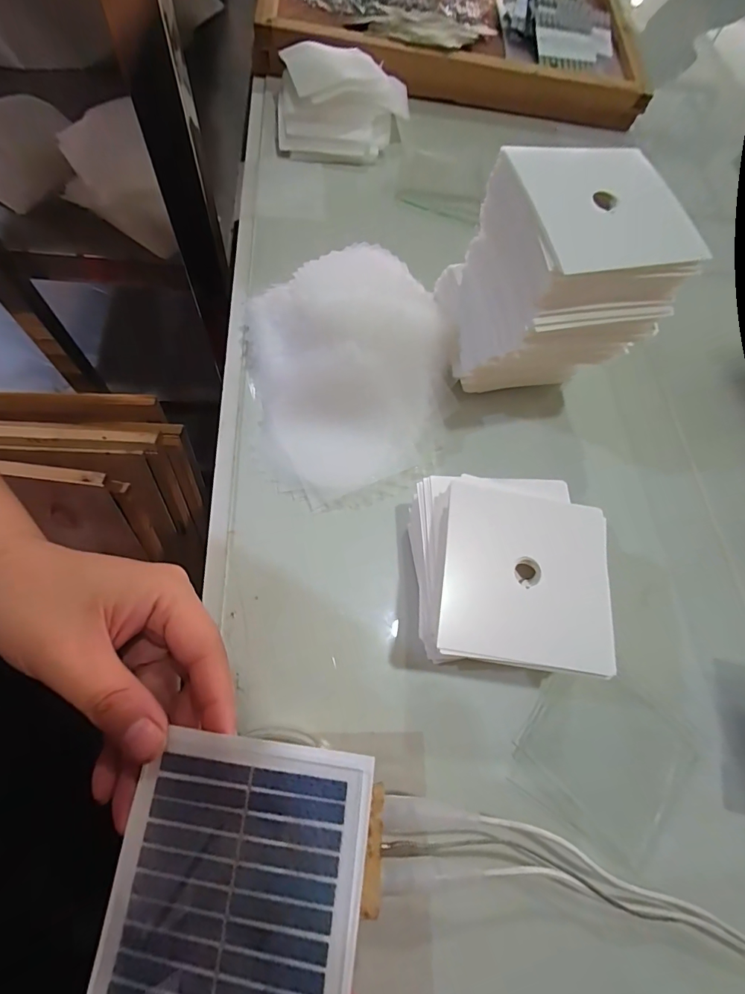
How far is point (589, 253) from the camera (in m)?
0.257
